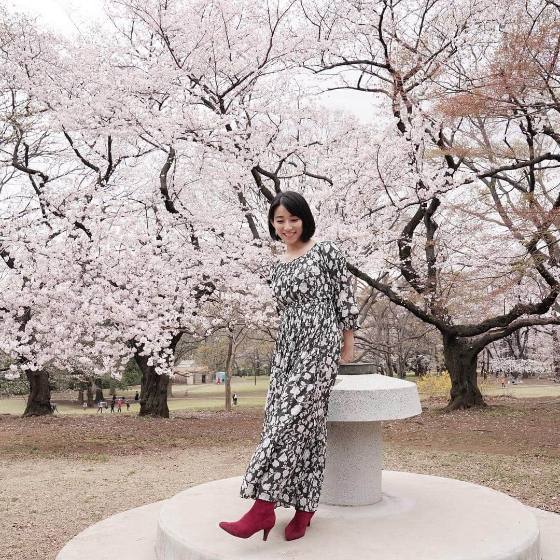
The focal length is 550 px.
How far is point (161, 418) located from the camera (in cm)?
1307

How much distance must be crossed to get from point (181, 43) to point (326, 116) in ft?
14.4

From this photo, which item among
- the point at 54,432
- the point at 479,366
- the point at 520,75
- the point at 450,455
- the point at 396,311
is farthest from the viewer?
the point at 479,366

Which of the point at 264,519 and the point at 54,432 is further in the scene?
the point at 54,432

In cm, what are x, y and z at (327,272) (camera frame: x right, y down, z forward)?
(26, -4, 299)

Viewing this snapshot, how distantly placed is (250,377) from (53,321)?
37978 mm

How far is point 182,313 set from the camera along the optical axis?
11.1 meters

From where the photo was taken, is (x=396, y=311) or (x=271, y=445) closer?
(x=271, y=445)

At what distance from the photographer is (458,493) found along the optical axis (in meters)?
3.77

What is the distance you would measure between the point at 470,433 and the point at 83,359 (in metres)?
6.70

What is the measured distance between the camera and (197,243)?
11.9 meters

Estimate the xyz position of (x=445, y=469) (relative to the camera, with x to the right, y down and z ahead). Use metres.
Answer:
(1.97, 2.26, 6.58)

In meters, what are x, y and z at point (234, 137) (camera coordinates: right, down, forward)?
(-0.80, -2.50, 9.70)

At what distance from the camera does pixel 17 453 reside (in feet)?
27.5

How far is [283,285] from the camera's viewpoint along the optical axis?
306 centimetres

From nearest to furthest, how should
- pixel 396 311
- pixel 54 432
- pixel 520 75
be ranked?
1. pixel 520 75
2. pixel 54 432
3. pixel 396 311

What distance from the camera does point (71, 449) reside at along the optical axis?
876cm

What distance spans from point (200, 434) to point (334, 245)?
8.20 m

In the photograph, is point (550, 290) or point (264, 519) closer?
point (264, 519)

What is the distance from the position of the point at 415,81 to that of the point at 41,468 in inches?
339

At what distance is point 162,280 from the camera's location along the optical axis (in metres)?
10.4

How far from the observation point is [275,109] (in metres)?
11.0

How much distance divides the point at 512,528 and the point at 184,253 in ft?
30.4
